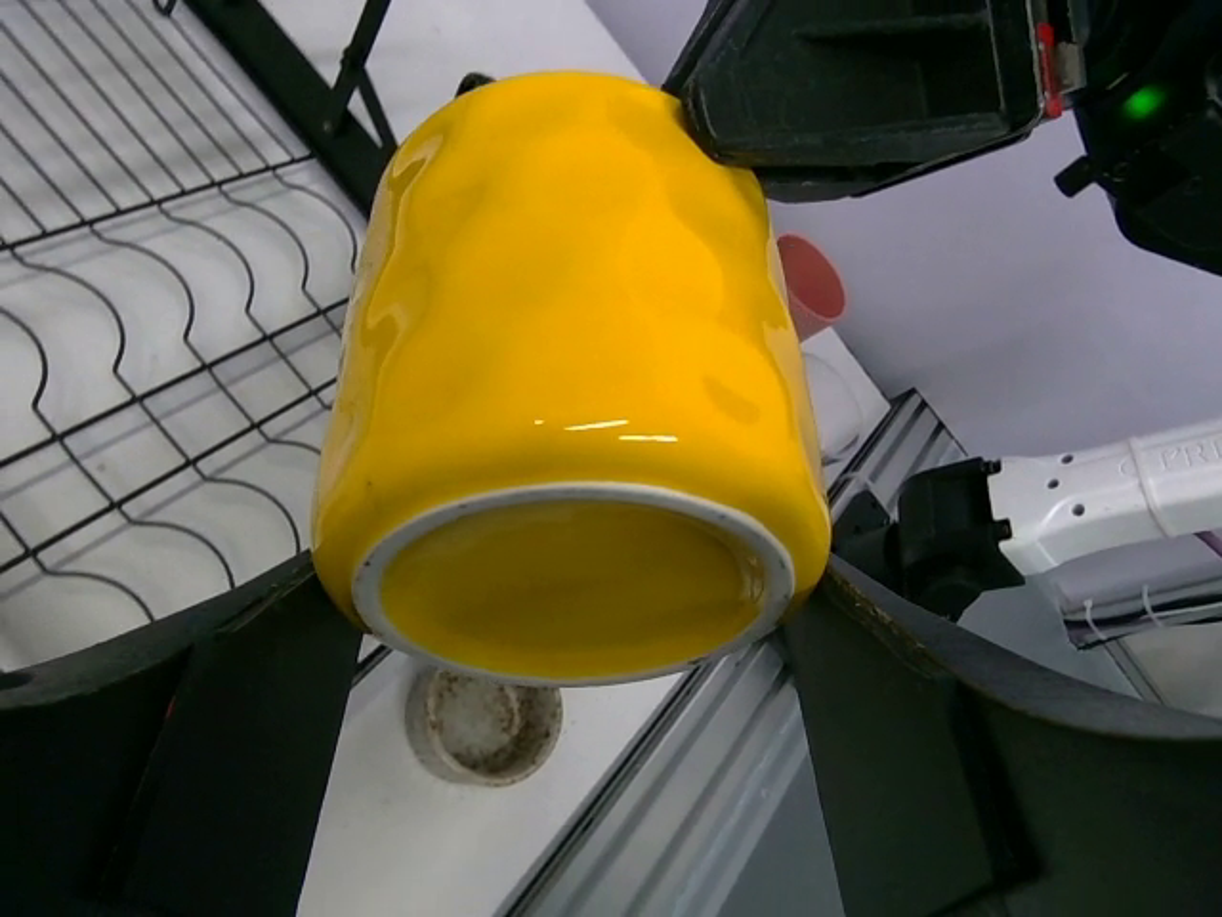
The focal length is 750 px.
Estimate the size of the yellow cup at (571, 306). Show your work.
Real size ≈ 10.8 cm
Edge pixels: (571, 73), (571, 682)
Size in the image = 682 - 73 = 609 px
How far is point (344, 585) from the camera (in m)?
0.11
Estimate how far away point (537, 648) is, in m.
0.13
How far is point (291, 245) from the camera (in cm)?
44.2
